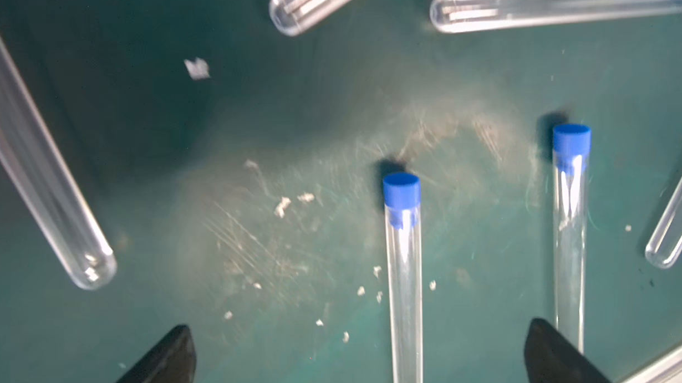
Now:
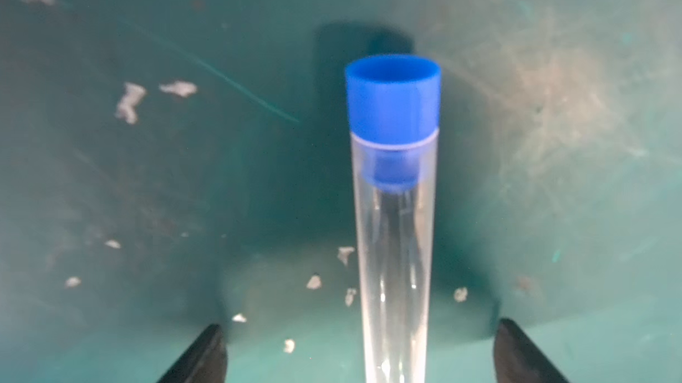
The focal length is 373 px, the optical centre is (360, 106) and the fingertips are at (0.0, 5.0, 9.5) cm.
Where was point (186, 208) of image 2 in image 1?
[300, 258]
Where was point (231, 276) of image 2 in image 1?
[318, 295]
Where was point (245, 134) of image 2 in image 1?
[334, 214]
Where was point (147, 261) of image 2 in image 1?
[273, 294]
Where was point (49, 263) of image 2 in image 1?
[217, 304]
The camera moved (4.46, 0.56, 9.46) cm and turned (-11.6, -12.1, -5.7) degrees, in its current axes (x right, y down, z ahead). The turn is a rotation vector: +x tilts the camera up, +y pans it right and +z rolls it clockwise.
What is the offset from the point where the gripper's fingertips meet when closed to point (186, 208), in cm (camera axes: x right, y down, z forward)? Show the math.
In image 1: (300, 258)
Lens distortion: small
With the camera's turn undone = (300, 258) rotated by (11.6, 12.1, 5.7) degrees = (370, 172)
Shift in x = 370 - 186 = 184 px
Pixels from centre = 370 - 360 = 10 px
Depth = (focal length * move right - pixels from centre * move ahead) / shift = (373 * 4.46 - 10 * 9.46) / 184 = (1663.58 - 94.6) / 184 = 1568.98 / 184 = 8.5 cm
Right of the camera = (x - centre x) * depth / focal length = (186 - 360) * 8.5 / 373 = -4.0 cm
Down from the camera = (y - centre y) * depth / focal length = (208 - 106) * 8.5 / 373 = 2.3 cm
From the fingertips = (right, down, depth) - fingertips = (-4.0, 2.3, 8.5) - (0.0, 5.0, 9.5) = (-4.0, -2.7, -1.0) cm
If I closed now, would that point be between the fingertips? no
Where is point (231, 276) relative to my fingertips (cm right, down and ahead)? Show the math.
In image 1: (318, 295)
Lens distortion: small
With the camera's turn undone = (318, 295) rotated by (11.6, 12.1, 5.7) degrees = (384, 206)
Shift in x = 384 - 231 = 153 px
Pixels from centre = 384 - 360 = 24 px
Depth = (focal length * move right - pixels from centre * move ahead) / shift = (373 * 4.46 - 24 * 9.46) / 153 = (1663.58 - 227.04) / 153 = 1436.54 / 153 = 9.4 cm
Right of the camera ~ -3.2 cm
Down from the camera ~ 4.0 cm
From the fingertips = (right, down, depth) - fingertips = (-3.2, 4.0, 9.4) - (0.0, 5.0, 9.5) = (-3.2, -1.0, -0.1) cm
If I closed now, would that point be between the fingertips? maybe
